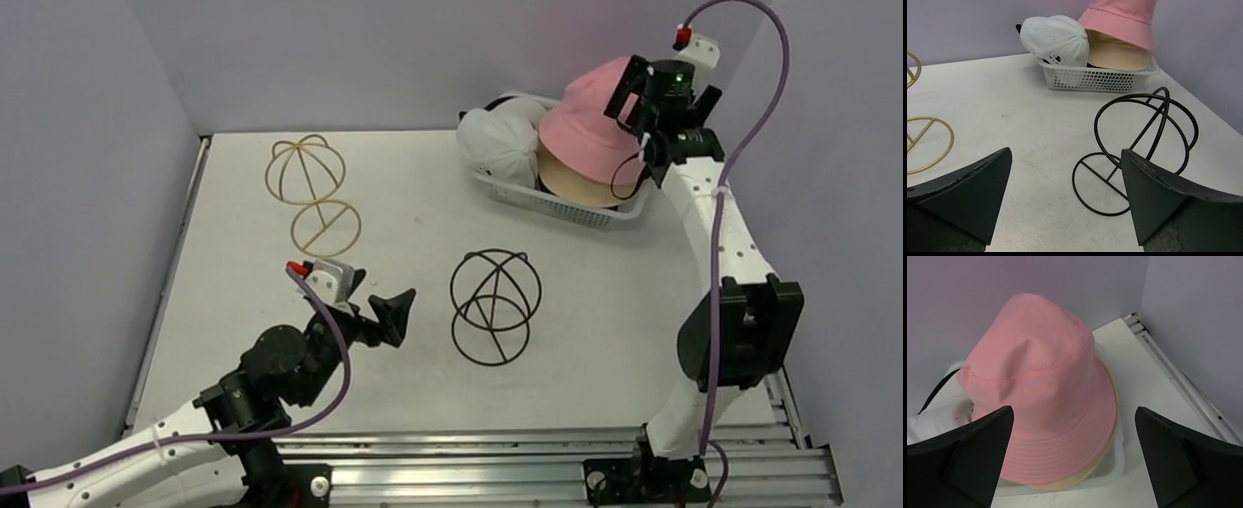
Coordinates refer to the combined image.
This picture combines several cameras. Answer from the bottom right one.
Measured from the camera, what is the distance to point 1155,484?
111 mm

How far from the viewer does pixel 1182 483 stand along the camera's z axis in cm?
8.2

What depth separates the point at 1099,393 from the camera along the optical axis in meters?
0.323

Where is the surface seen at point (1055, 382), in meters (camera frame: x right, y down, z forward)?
(-0.018, 0.001, 0.210)

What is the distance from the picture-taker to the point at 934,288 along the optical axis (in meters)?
0.305

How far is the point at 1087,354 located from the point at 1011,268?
0.215 m

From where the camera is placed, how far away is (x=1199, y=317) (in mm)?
384

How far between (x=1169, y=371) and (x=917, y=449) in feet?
1.697

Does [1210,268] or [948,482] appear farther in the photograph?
[1210,268]

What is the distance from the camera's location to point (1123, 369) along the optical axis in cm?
50.1

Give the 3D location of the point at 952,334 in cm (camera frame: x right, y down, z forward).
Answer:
(-22.8, -8.8, 38.3)

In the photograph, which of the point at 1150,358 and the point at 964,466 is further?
the point at 1150,358

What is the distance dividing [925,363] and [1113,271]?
428 mm

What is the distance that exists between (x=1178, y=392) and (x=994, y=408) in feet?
1.308

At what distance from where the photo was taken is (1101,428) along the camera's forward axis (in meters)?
0.296

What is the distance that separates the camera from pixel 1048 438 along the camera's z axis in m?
0.251

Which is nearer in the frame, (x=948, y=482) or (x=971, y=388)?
(x=948, y=482)
